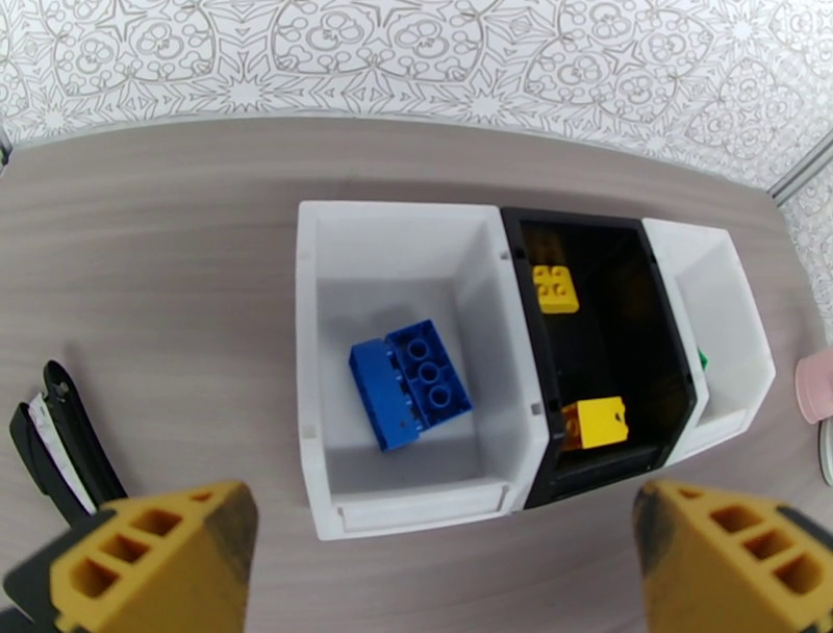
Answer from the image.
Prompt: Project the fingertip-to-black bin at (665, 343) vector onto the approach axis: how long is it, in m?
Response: Around 0.165 meters

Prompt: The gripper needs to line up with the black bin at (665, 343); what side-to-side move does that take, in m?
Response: Right by 0.156 meters

